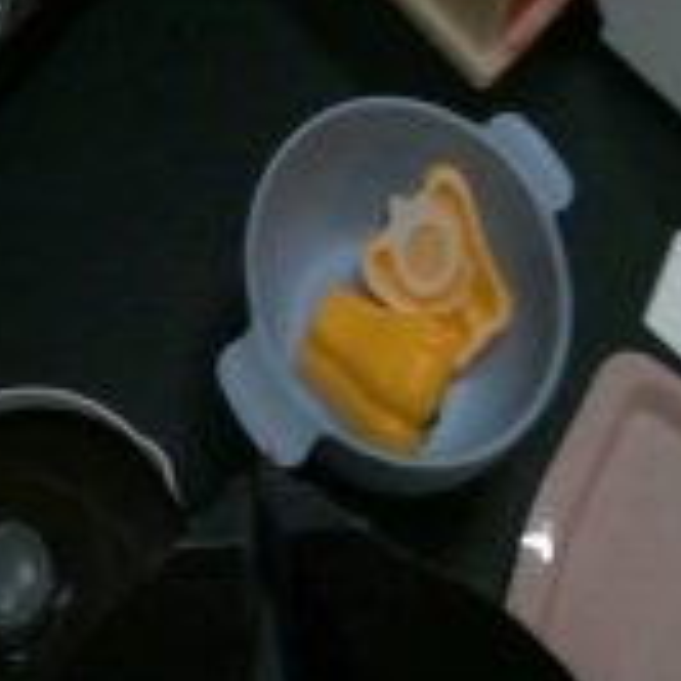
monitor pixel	not in frame
